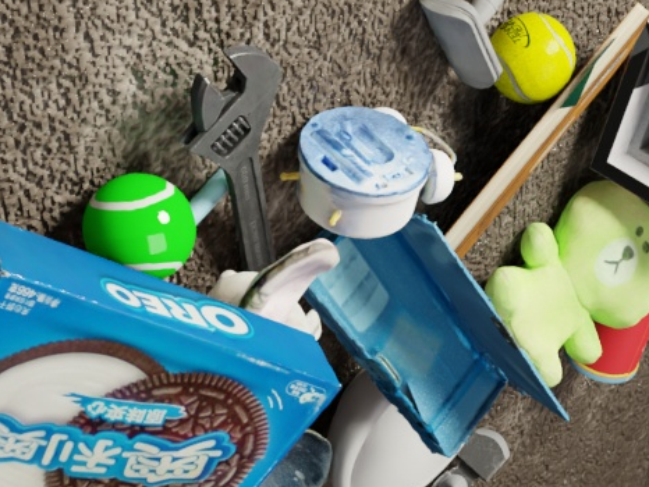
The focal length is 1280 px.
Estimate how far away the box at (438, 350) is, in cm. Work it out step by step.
Endpoints: (326, 235), (567, 419)
Physical size ≈ 22.8 cm
Size in the image = √((567 − 326)² + (419 − 235)²) = 303 px
Depth = focal length × physical size / size in the image = 1280 × 22.8 / 303 = 96.3 cm
